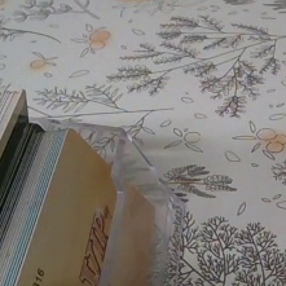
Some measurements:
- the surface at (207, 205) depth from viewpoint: 22.2 cm.
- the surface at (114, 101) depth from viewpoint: 28.3 cm.
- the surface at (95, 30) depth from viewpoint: 33.7 cm.
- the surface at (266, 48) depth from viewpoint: 30.0 cm.
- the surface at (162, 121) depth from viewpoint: 26.6 cm.
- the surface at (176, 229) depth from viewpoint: 21.5 cm.
